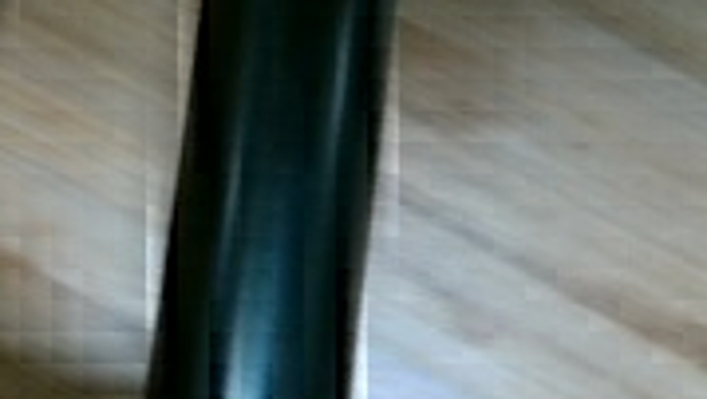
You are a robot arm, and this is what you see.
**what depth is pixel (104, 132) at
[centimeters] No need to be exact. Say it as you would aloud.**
twenty centimetres

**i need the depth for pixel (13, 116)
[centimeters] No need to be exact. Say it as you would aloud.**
twenty centimetres

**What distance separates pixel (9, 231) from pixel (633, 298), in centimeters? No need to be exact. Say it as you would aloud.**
ten centimetres

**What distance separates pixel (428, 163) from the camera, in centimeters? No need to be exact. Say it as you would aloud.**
twenty centimetres

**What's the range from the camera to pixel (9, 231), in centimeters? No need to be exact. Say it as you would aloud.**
twenty centimetres

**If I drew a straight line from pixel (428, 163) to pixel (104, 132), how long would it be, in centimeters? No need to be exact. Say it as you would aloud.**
five centimetres

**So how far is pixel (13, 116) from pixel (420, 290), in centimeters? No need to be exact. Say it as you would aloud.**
seven centimetres

